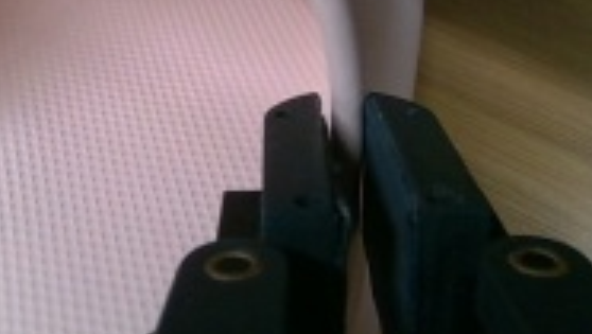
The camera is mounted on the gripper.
Prompt: What's the camera's distance to point 498,313 (mm)? Tell me briefly.
Response: Somewhere near 66 millimeters.

Prompt: From where this photo was taken, how far away is point 100,310 (mm)? Tell me briefly.
Response: Approximately 138 millimeters.

Prompt: Estimate depth: point 514,116. (Unit: mm) Answer in a sentence.
Response: The depth is 159 millimeters.

